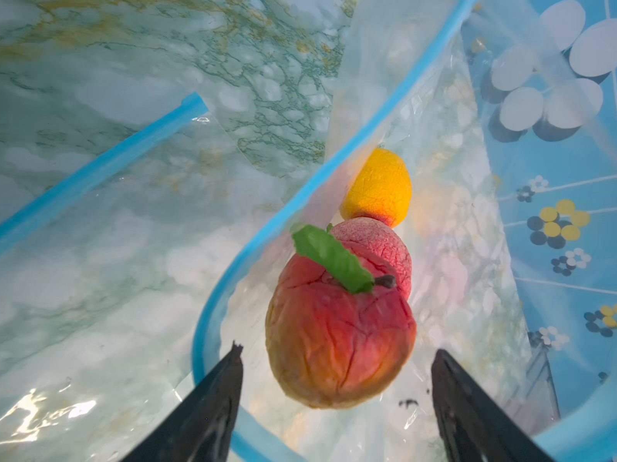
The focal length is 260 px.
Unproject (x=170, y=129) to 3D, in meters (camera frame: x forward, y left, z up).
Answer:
(0.213, 0.108, 0.076)

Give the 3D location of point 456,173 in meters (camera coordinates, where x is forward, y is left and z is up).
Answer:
(0.424, -0.258, 0.095)

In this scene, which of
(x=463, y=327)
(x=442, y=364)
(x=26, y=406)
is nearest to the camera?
(x=442, y=364)

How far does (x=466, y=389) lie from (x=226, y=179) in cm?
21.5

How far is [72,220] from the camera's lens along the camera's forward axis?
0.18m

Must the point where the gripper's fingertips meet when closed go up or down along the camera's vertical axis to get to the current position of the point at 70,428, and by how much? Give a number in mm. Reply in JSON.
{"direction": "down", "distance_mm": 64}

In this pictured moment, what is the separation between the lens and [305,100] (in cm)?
28.0

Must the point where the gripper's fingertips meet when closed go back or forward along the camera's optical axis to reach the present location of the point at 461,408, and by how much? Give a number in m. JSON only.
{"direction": "back", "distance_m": 0.024}

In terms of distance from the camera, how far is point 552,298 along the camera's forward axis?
49.4 cm

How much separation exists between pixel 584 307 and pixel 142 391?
693 millimetres

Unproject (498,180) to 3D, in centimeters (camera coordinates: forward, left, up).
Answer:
(51.1, -40.7, 10.0)

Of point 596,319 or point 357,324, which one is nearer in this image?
point 357,324

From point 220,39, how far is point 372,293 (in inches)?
10.04

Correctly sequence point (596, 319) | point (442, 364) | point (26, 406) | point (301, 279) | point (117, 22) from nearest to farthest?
1. point (442, 364)
2. point (301, 279)
3. point (26, 406)
4. point (117, 22)
5. point (596, 319)

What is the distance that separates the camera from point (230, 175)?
233 mm

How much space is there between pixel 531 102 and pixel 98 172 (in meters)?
0.67

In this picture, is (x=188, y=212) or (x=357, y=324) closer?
(x=357, y=324)

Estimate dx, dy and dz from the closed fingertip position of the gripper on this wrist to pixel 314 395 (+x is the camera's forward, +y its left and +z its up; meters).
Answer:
(0.005, 0.007, -0.014)

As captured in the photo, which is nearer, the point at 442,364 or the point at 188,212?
the point at 442,364

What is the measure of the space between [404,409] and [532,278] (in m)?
0.43

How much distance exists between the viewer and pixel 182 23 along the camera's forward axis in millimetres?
225

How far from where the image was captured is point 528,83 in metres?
0.45

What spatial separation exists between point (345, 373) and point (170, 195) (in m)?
0.18

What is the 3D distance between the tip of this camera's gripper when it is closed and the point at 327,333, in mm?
10

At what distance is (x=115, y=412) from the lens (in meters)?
0.18

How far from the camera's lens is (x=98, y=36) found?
0.643 feet

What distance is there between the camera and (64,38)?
187 millimetres
